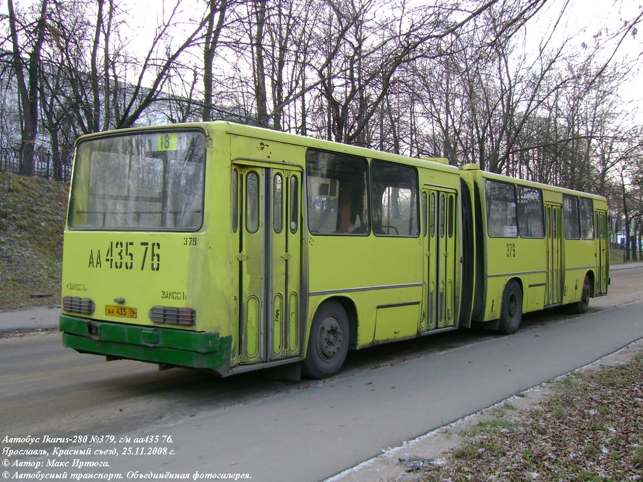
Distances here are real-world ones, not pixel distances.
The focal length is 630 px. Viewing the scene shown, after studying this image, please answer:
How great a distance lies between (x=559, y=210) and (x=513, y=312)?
3603 mm

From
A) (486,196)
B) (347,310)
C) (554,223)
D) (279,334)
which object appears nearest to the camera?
(279,334)

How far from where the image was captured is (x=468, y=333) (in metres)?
13.3

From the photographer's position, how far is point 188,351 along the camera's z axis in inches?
260

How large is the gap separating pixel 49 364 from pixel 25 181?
49.7ft

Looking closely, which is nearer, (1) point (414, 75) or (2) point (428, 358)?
(2) point (428, 358)

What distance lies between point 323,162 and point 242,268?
6.85 ft

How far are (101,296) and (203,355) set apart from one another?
5.19ft

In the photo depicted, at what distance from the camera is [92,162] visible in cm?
775

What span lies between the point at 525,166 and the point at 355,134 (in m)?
24.7

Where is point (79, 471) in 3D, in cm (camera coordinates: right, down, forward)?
(-187, 178, 491)

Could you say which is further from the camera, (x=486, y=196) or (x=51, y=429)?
(x=486, y=196)

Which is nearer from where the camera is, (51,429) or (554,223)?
(51,429)

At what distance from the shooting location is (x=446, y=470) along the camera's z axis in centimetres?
488

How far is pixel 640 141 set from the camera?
44.7 feet

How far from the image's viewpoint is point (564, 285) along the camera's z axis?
1554cm

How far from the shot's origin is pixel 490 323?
1290 centimetres

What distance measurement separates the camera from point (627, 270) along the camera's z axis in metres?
43.2

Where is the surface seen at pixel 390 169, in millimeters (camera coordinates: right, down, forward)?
(1055, -1103, 9742)

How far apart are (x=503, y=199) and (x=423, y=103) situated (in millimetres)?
7346

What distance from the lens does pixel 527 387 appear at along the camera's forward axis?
804 centimetres

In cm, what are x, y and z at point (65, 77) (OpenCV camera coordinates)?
(-710, -454, 1761)

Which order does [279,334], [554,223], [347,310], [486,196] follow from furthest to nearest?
[554,223], [486,196], [347,310], [279,334]
